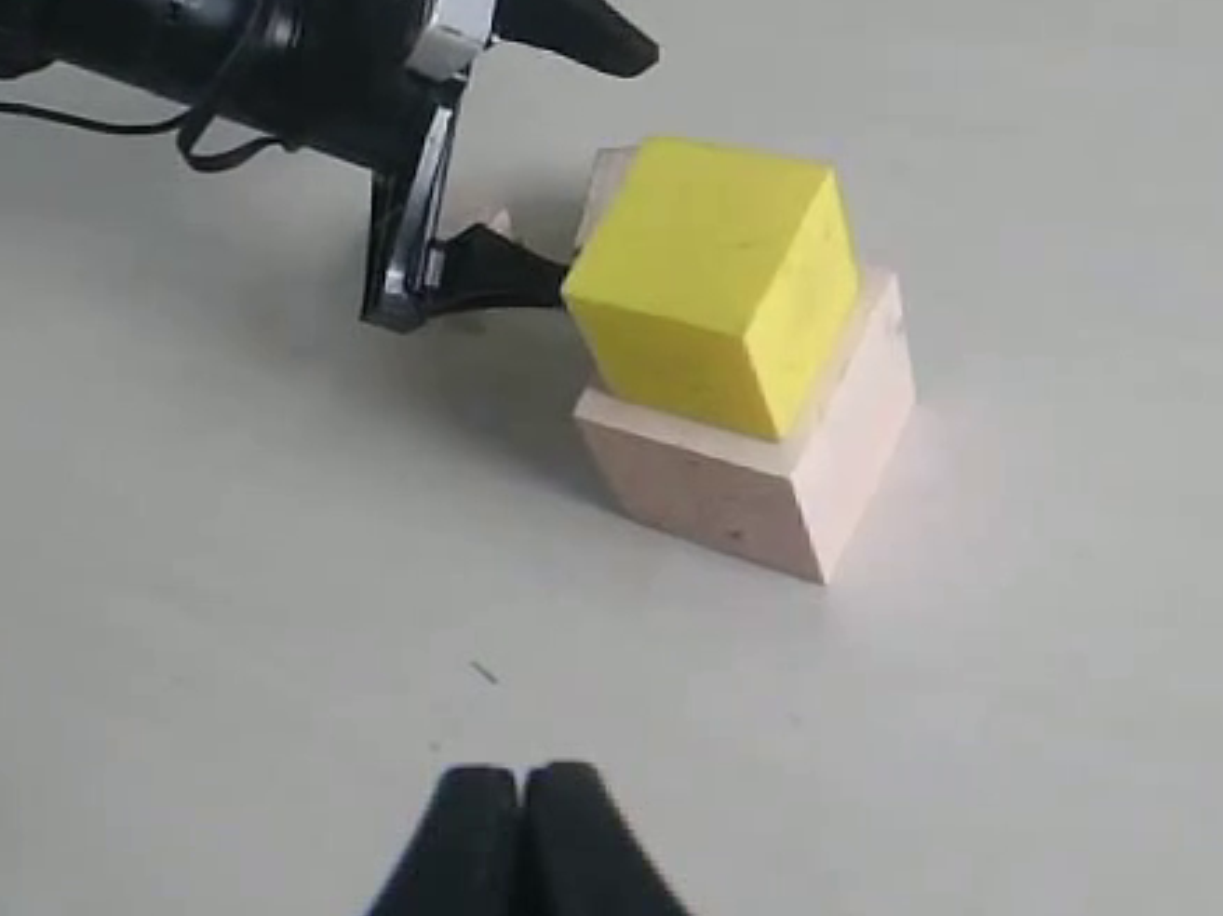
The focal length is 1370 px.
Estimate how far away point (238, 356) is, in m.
0.628
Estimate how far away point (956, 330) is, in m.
0.514
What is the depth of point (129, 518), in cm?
60.4
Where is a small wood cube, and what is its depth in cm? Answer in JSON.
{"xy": [777, 504], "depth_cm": 43.7}
